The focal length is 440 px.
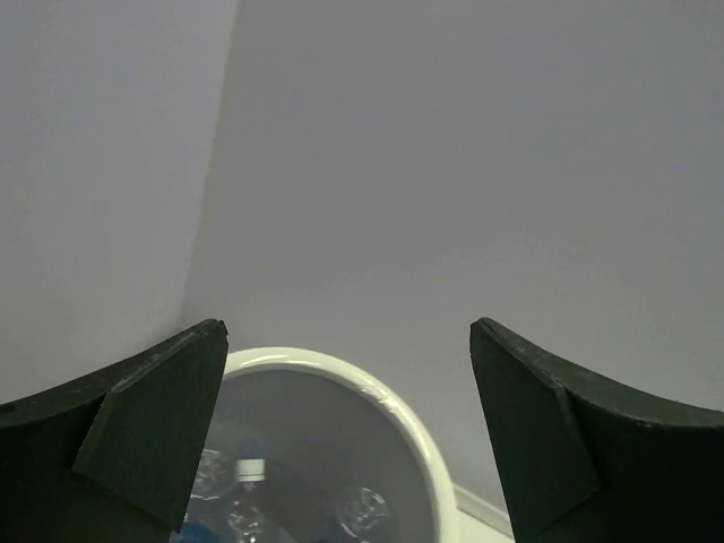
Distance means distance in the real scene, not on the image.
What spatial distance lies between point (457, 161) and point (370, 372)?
31.8 centimetres

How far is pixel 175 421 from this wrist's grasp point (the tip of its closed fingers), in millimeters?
60

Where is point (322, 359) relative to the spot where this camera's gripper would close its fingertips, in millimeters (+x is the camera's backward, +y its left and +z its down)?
(-276, 35, 62)

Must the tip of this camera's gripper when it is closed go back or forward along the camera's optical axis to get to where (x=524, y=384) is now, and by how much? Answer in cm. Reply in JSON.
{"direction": "back", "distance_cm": 4.9}

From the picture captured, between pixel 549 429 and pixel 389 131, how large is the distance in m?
0.422

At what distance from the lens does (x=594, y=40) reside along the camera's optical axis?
370mm

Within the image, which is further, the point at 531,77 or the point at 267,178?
the point at 267,178

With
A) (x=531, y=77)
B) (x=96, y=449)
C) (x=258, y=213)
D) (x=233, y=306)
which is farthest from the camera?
(x=233, y=306)

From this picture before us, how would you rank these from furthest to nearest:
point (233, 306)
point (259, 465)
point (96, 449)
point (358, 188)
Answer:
point (233, 306) > point (358, 188) > point (259, 465) > point (96, 449)

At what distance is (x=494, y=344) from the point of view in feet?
0.405

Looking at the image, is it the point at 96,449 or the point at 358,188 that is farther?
the point at 358,188

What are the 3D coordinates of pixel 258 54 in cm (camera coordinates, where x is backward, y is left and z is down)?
(-47.3, 11.5, -24.0)

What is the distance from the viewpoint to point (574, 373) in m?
0.094

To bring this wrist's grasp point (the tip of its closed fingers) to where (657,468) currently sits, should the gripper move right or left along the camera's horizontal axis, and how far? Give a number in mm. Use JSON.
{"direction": "right", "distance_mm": 43}

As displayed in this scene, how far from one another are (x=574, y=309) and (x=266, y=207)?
0.385 meters

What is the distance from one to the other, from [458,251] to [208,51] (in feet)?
1.101

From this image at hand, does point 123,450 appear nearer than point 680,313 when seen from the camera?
Yes

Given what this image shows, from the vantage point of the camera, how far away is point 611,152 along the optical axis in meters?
0.407

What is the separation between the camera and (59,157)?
1.132 feet

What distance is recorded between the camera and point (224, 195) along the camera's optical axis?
0.571m

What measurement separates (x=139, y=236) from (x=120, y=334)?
153 mm

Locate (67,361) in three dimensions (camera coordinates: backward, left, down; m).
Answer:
(-0.495, 0.336, 0.094)

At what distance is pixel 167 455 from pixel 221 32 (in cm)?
45.6

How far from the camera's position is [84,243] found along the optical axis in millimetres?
420

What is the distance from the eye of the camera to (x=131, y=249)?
1.628ft

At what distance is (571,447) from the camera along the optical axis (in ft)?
0.254

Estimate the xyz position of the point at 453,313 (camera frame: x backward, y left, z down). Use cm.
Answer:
(-54.2, -10.8, 4.4)
